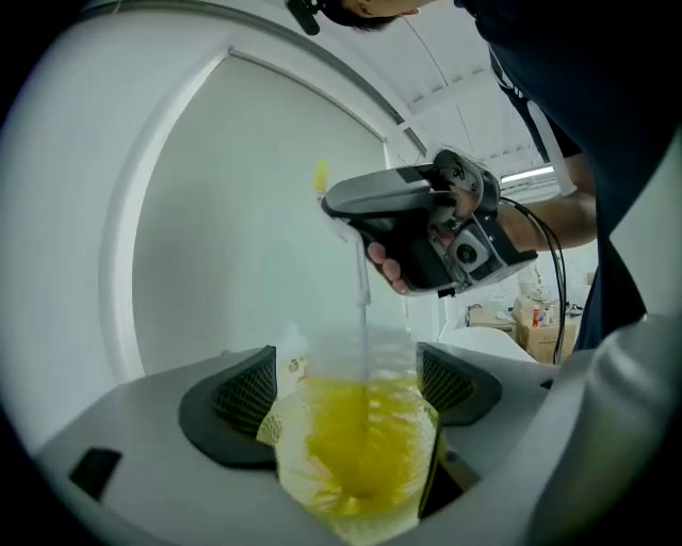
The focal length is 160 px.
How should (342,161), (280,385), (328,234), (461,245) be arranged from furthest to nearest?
(342,161), (328,234), (280,385), (461,245)

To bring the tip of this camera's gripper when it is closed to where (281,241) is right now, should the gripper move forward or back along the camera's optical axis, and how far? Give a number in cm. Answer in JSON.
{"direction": "forward", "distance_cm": 46.4}

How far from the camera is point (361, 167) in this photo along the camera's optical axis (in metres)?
1.046

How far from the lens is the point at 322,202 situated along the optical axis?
122 millimetres

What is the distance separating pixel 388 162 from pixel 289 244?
145.4cm

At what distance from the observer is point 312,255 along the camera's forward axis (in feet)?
2.174

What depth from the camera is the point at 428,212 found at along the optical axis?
5.05 inches

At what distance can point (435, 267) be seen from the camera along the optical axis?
0.435 feet

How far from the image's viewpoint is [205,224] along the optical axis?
0.394 meters

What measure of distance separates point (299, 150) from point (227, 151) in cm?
35.6

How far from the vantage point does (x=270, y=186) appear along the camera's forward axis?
1.836ft

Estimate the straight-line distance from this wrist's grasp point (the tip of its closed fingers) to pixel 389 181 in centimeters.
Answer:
12.8

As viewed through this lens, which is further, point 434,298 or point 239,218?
point 434,298

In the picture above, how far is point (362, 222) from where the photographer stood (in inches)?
5.15

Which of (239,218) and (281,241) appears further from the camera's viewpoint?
(281,241)

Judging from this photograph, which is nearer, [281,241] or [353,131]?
[281,241]

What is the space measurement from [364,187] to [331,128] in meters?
1.178

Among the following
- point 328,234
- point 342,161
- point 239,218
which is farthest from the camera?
point 342,161

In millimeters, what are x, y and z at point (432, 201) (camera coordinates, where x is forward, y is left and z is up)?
(122, -77, 60)

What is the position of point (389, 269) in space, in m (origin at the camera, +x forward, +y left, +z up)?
(0.134, -0.040, 0.001)

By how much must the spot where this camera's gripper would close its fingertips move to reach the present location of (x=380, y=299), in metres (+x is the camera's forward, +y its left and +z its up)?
(0.883, -0.234, -0.127)

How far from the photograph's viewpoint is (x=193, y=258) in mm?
365

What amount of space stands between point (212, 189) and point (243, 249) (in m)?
0.232

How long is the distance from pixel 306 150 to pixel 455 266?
890 millimetres

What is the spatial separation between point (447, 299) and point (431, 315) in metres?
1.064

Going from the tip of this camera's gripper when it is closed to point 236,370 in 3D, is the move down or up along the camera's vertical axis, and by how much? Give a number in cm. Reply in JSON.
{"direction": "up", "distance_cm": 2.1}

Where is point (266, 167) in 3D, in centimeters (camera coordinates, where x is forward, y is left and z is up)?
(55.3, 30.7, 41.7)
